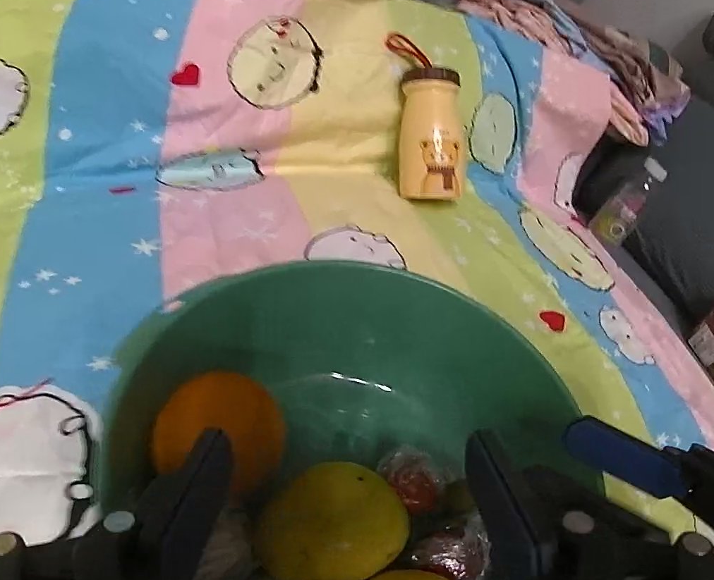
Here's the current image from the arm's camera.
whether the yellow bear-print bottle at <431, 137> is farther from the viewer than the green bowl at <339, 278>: yes
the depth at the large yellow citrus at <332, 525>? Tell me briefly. Around 0.146m.
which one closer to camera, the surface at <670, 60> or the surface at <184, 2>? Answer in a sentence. The surface at <184, 2> is closer to the camera.
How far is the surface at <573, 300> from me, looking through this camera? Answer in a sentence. The depth is 0.414m.
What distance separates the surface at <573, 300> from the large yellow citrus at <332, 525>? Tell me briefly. Roughly 0.366m.
